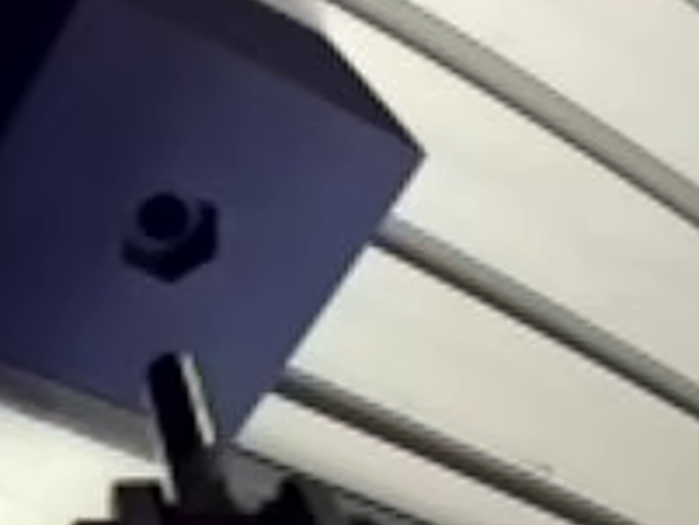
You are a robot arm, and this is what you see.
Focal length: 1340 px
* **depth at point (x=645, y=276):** 38 cm
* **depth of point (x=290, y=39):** 28 cm
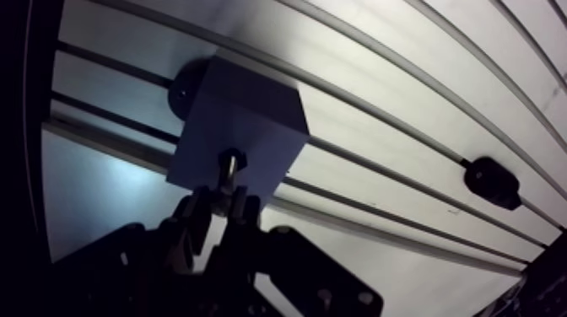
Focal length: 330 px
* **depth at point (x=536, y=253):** 46 cm
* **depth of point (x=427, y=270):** 41 cm
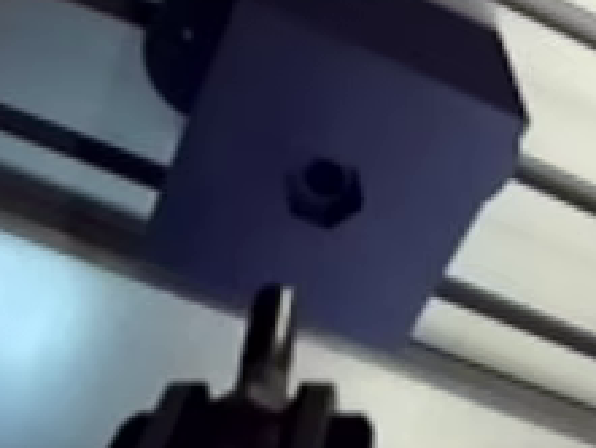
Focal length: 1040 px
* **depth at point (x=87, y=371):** 36 cm
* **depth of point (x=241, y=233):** 26 cm
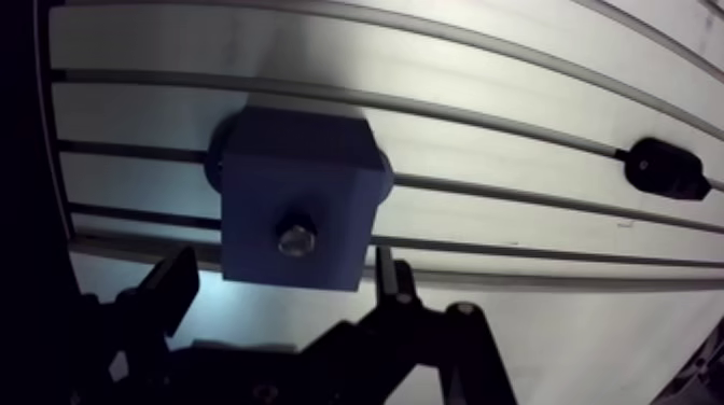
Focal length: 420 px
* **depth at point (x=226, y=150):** 18 cm
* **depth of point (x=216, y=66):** 22 cm
